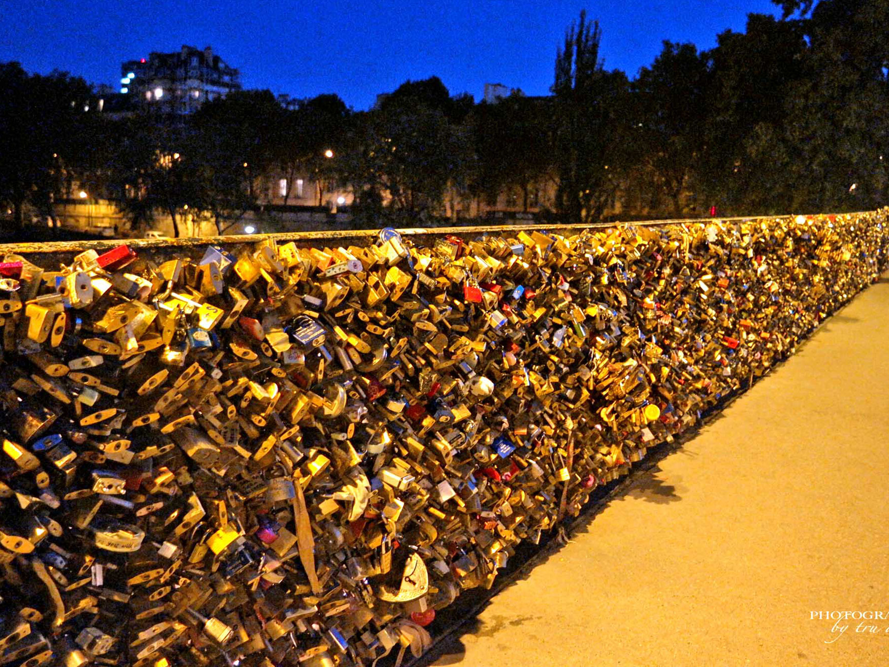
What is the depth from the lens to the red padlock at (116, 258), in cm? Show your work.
Edges: (100, 267), (133, 250)
Real size across the view ~ 8.8 cm
Apparent size = sqrt((133 - 100)**2 + (267 - 250)**2) = 37 px
Focal length ~ 730 px
Distance from the camera = focal length * real size / apparent size = 730 * 8.8 / 37 = 173.6 cm
